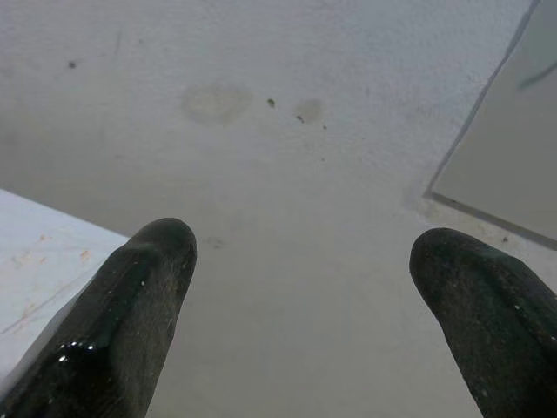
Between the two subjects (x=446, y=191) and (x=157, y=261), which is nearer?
(x=157, y=261)

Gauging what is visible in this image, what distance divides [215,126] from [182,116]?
0.132ft

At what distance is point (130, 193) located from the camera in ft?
1.44

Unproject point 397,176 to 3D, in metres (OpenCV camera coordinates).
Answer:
(0.115, -0.033, 0.359)

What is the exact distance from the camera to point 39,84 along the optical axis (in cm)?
41.8

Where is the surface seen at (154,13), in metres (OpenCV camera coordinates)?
(-0.134, -0.201, 0.362)

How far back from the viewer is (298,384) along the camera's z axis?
47.8cm

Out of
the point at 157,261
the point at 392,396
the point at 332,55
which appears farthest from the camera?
the point at 392,396

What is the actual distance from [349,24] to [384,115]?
89 mm

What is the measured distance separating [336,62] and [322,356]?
0.35 meters

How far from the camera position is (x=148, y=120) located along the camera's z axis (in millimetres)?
402

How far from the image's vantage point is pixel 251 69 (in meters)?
0.36

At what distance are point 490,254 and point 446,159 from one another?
0.29 m

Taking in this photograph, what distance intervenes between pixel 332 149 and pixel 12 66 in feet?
1.29

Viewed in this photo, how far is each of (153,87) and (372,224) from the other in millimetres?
282

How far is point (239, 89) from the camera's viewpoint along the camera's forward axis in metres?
0.37

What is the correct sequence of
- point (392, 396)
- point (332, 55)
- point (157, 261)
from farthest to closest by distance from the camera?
1. point (392, 396)
2. point (332, 55)
3. point (157, 261)

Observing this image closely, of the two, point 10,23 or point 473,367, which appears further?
point 10,23

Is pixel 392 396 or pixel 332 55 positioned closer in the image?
pixel 332 55

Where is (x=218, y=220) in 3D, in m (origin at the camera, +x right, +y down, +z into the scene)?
(-0.079, 0.014, 0.424)

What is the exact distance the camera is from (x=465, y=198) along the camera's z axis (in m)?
0.35

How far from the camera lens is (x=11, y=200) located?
0.33 metres

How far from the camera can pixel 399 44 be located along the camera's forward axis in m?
0.32
